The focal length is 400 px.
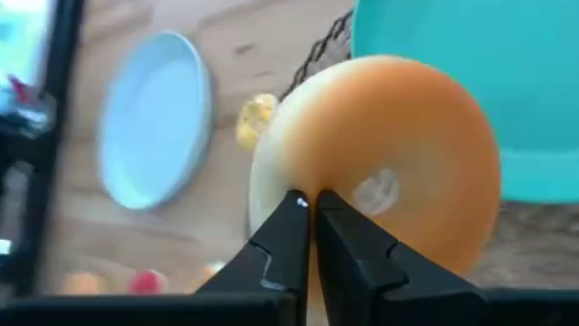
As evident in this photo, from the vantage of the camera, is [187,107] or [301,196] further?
[187,107]

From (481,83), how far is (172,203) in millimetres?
291

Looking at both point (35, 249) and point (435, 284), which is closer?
point (435, 284)

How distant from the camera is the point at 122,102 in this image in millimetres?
466

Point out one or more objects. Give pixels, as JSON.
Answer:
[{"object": "pale orange ring donut", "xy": [381, 165]}]

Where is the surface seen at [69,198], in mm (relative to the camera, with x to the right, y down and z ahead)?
(-298, 48, 534)

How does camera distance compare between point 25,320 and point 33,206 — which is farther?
point 33,206

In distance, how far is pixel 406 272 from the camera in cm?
6.4

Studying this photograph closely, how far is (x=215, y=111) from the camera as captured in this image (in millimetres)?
373

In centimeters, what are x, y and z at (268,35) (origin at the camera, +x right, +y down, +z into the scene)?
(-1.8, -11.2, 34.5)

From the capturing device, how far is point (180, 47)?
40.1 centimetres

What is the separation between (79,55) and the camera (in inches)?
22.93

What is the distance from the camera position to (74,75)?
1.922 ft

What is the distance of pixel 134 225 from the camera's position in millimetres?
429

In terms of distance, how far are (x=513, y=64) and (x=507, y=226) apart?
88mm

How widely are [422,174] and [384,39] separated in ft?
0.553

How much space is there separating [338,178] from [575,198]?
0.134 m

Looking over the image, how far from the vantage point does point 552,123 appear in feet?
0.666
